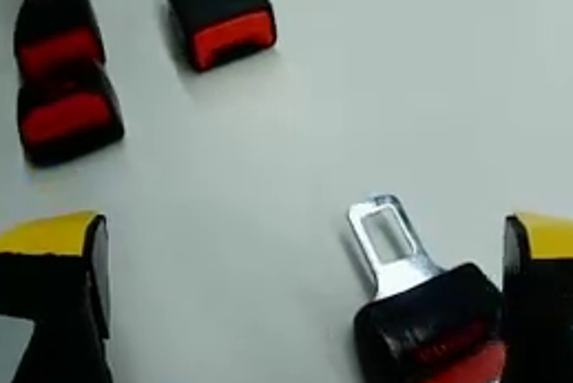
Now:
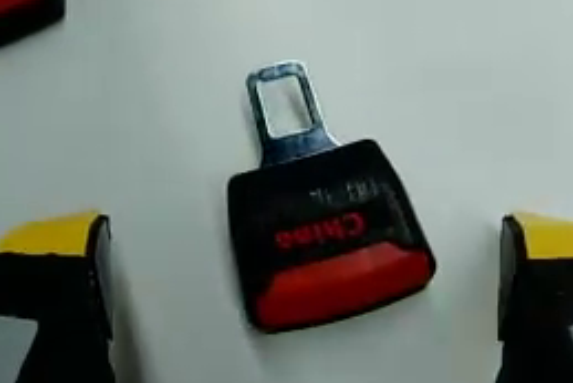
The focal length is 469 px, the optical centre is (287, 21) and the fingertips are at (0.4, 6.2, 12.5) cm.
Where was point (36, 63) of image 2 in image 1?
[102, 186]
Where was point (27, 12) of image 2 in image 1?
[88, 133]
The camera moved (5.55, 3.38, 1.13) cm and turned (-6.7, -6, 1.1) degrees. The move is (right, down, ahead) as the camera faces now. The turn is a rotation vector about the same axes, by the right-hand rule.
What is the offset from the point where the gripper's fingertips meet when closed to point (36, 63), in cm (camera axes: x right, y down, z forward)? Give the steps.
Same point in image 1: (102, 186)
Lens distortion: too large to triangulate
Estimated depth ≈ 20.0 cm
Right of the camera ≈ -11.9 cm
Down from the camera ≈ 2.0 cm
Offset = (right, down, depth) - fingertips = (-11.9, 2.0, 20.0) - (0.4, 6.2, 12.5) = (-12.3, -4.2, 7.5) cm
Would closing now pinch that exact spot? no
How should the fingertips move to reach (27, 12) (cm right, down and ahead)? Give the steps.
Same point in image 1: (88, 133)
Lens distortion: too large to triangulate
Estimated depth ≈ 20.2 cm
Right of the camera ≈ -12.5 cm
Down from the camera ≈ -0.4 cm
Offset = (right, down, depth) - fingertips = (-12.5, -0.4, 20.2) - (0.4, 6.2, 12.5) = (-12.9, -6.6, 7.7) cm
Would closing now pinch that exact spot? no
